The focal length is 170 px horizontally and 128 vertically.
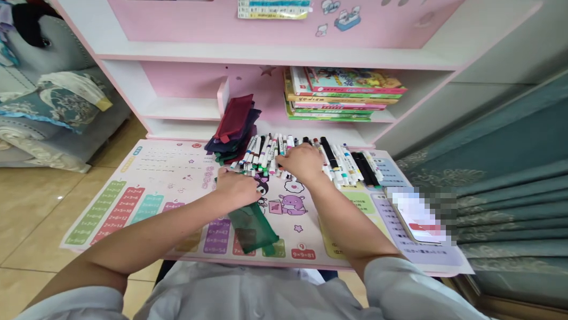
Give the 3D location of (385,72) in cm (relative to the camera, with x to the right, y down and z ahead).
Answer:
(24.3, -28.9, 49.6)

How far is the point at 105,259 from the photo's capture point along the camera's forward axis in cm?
15.8

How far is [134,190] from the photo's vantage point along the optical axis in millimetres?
331

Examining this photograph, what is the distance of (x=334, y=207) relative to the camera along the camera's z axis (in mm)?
322

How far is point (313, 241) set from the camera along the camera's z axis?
14.60 inches

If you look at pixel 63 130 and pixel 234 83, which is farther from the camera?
pixel 63 130

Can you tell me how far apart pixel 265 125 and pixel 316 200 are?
1.404 feet

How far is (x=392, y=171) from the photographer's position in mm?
580

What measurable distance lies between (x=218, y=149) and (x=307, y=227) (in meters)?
0.322

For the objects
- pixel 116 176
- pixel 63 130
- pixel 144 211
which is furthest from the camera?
pixel 63 130

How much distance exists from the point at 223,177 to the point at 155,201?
200mm

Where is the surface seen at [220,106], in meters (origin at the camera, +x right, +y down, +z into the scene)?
(-0.171, -0.194, 0.424)

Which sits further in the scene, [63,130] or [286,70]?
[63,130]

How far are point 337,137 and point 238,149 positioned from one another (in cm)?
36.4

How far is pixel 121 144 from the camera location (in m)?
0.927

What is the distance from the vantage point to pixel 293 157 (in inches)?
14.19

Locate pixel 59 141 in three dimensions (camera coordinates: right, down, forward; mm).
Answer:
(-1103, -124, 569)

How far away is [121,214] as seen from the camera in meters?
0.287

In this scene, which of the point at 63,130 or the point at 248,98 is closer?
the point at 248,98

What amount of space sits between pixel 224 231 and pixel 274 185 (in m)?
0.191

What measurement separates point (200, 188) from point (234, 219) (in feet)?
0.445

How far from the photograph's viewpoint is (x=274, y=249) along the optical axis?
342mm

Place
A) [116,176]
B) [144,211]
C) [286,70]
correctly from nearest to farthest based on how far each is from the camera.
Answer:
[144,211] → [116,176] → [286,70]
